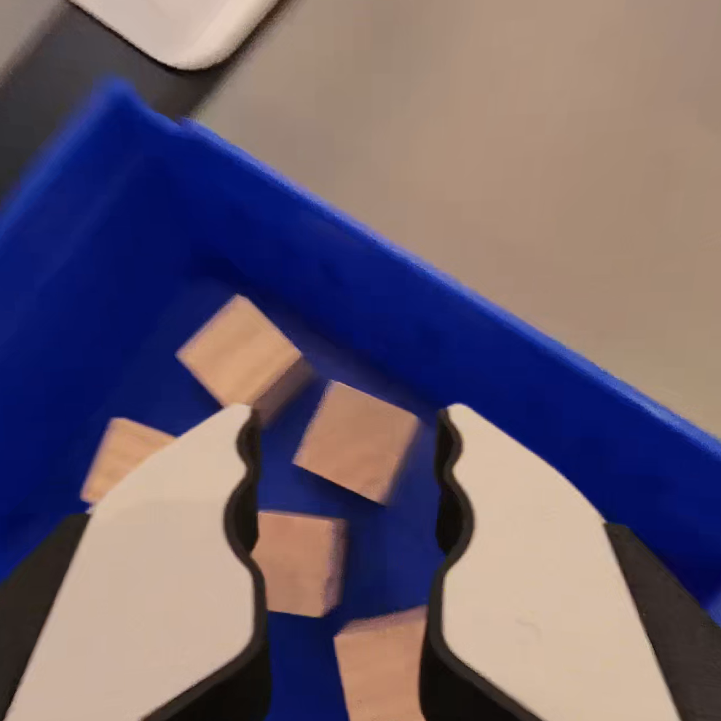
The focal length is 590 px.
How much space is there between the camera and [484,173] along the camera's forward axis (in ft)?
1.02

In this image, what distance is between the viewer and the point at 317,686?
24.6 centimetres

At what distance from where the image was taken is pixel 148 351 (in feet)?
1.01

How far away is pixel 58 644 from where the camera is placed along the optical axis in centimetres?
6.6

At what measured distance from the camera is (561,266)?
29.0cm

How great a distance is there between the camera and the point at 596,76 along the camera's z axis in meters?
0.32

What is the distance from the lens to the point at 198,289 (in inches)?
12.32
